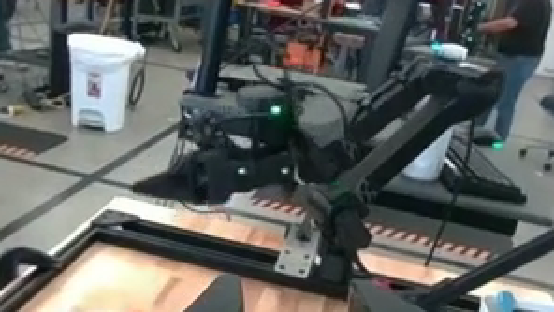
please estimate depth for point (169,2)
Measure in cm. 582.3
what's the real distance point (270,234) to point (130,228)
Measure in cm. 23.3
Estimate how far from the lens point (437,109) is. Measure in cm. 83.0
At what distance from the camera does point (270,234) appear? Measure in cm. 102.0
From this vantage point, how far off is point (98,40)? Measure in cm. 415.1
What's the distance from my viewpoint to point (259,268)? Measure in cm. 89.0
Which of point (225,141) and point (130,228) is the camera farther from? point (130,228)
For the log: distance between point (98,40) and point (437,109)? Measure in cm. 369.5
